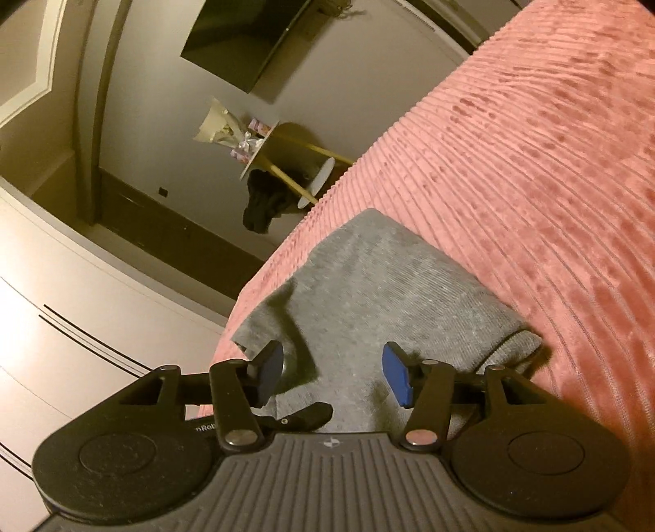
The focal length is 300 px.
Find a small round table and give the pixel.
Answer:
(269, 155)

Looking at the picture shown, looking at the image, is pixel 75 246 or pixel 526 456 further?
pixel 75 246

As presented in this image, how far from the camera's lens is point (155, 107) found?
1795mm

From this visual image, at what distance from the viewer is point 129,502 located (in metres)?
0.032

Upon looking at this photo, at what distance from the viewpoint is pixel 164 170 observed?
228.6 centimetres

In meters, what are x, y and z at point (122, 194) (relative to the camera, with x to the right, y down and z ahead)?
(-2.250, -0.903, 2.600)

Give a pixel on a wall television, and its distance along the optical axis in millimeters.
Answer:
[245, 37], 1325 millimeters

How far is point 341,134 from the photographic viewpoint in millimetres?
1864

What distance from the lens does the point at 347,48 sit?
141.5 cm

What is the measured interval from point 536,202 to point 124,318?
5.655 ft

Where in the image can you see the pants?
(368, 286)

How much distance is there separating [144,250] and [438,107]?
378.8 cm

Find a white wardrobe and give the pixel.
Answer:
(61, 327)

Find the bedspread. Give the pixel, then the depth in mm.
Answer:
[532,163], 175 mm

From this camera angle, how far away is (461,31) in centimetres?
100.1

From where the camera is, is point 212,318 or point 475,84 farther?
point 212,318

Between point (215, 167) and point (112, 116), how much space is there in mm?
1171

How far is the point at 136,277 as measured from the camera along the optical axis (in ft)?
4.876

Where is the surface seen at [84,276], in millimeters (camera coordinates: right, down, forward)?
(-1367, -19, 1265)

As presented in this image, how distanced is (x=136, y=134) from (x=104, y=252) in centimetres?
127.9

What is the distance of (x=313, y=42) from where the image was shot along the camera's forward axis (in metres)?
1.413

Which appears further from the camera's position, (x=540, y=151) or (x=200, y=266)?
(x=200, y=266)
